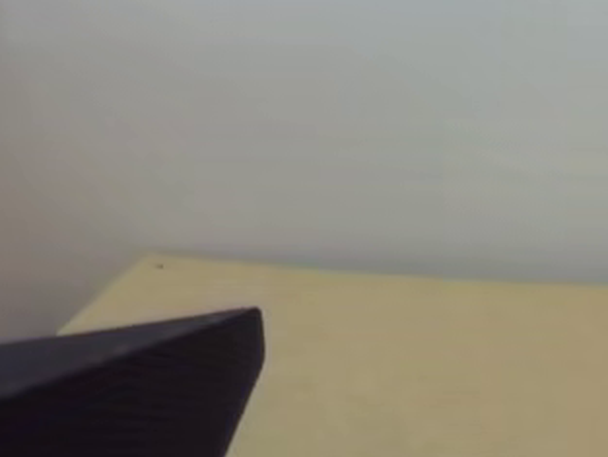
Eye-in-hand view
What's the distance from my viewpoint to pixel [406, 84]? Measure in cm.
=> 55.1
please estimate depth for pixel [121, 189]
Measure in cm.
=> 62.3
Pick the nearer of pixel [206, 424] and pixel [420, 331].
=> pixel [206, 424]
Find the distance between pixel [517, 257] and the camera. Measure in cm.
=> 58.5
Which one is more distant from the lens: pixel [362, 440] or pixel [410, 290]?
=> pixel [410, 290]
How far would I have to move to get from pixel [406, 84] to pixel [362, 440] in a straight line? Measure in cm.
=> 33.9
